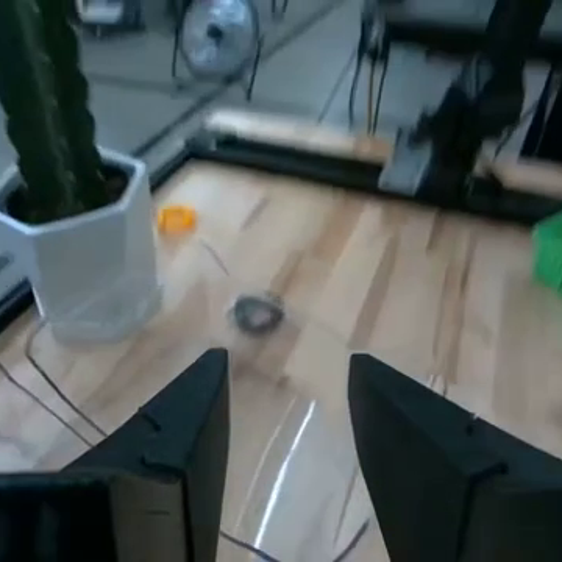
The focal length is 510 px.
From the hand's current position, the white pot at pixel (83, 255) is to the left.
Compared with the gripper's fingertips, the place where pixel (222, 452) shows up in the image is lower.
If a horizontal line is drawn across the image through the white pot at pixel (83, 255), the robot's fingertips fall below it.
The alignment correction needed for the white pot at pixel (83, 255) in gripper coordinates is 149 mm left and 64 mm down.
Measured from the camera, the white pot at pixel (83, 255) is 418 mm away.
